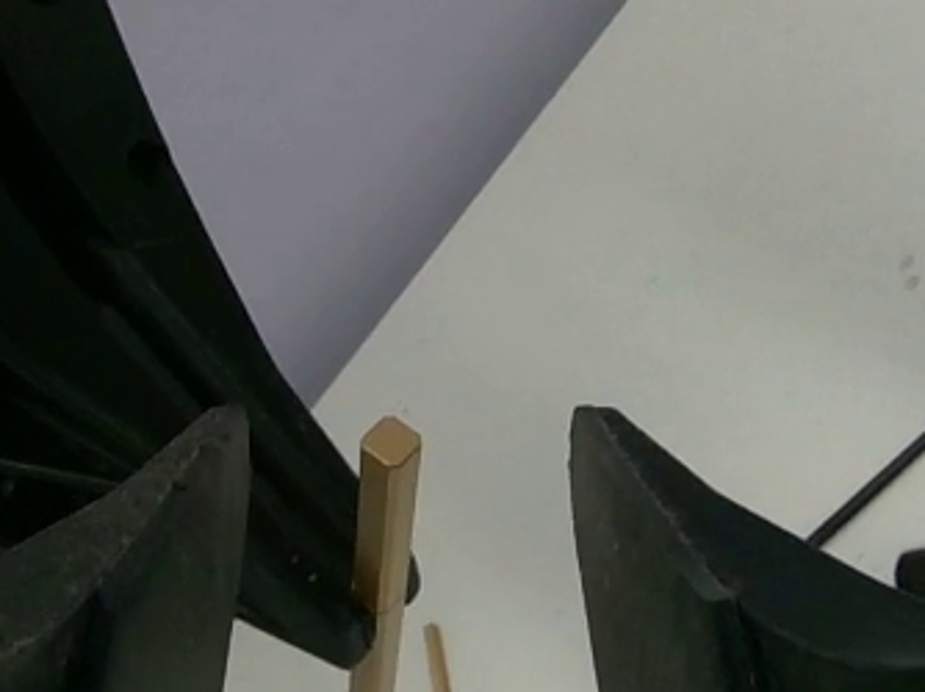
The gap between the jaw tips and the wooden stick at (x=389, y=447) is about 0.005 m.
